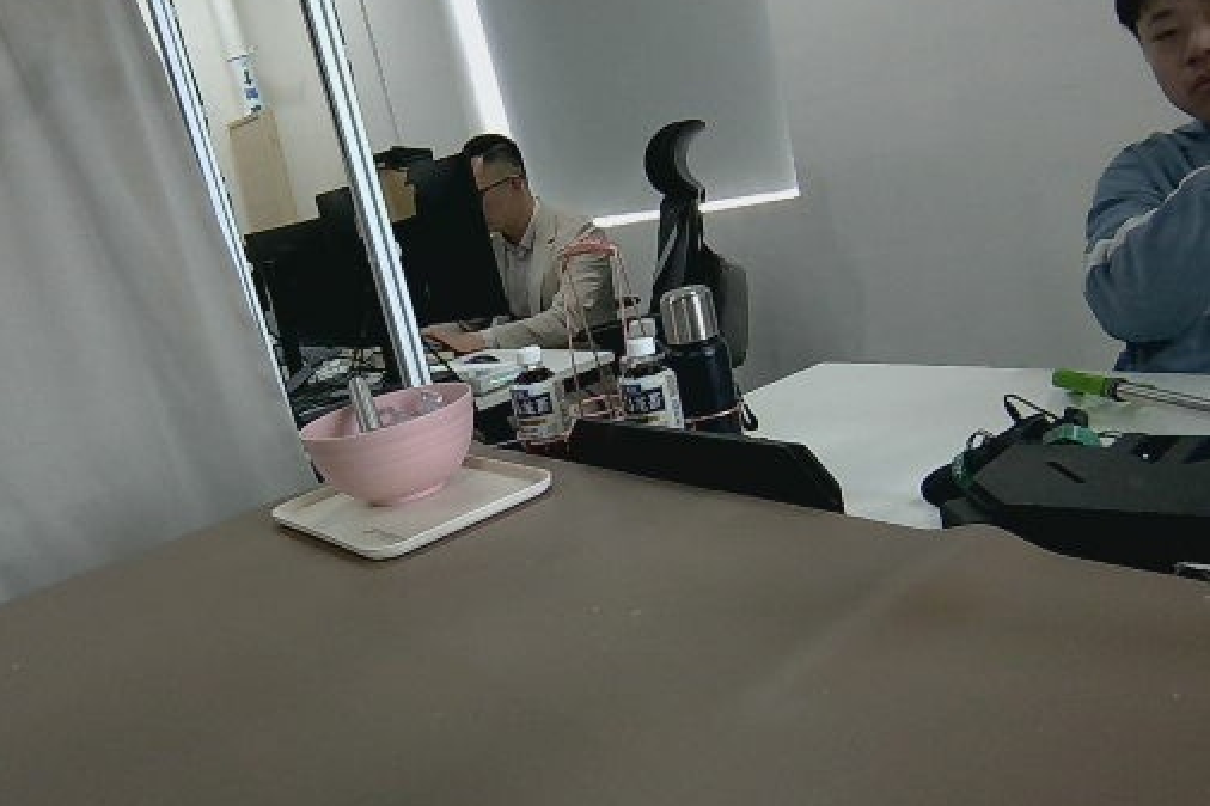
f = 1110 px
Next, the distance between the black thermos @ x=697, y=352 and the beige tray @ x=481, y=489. I'd say 0.28 metres.
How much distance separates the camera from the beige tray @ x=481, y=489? Roughly 1.19 metres.
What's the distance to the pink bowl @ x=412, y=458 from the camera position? Maybe 1.17 metres.
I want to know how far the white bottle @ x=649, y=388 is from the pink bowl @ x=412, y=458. About 0.26 metres.
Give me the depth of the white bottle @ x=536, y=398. The white bottle @ x=536, y=398 sits about 1.30 metres away.
